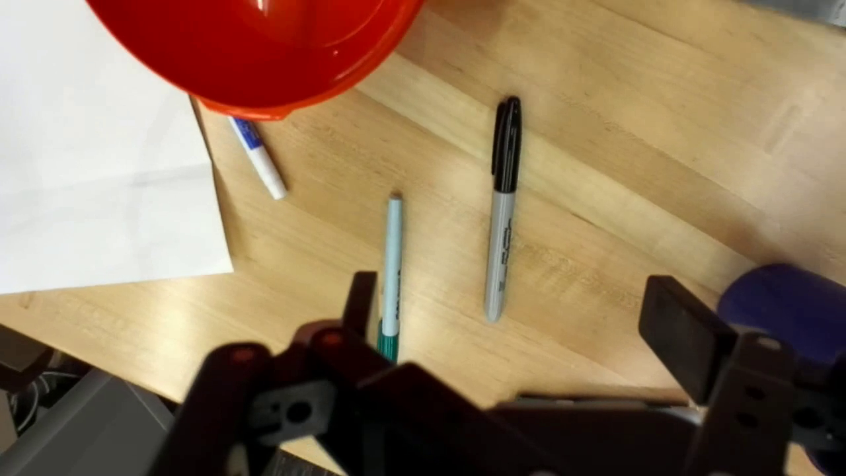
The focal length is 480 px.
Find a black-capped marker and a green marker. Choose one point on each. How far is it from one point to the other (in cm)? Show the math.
Black-capped marker: at (503, 212), depth: about 26.9 cm
Green marker: at (391, 265), depth: about 28.6 cm
Gap across the image: about 7.0 cm
Depth gap = 28.6 - 26.9 = 1.7 cm
Total distance = sqrt(gap across the image^2 + depth gap^2) = sqrt(7.0^2 + 1.7^2) = 7.2 cm
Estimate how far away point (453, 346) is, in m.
0.321
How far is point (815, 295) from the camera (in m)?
0.252
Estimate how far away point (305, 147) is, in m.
0.272
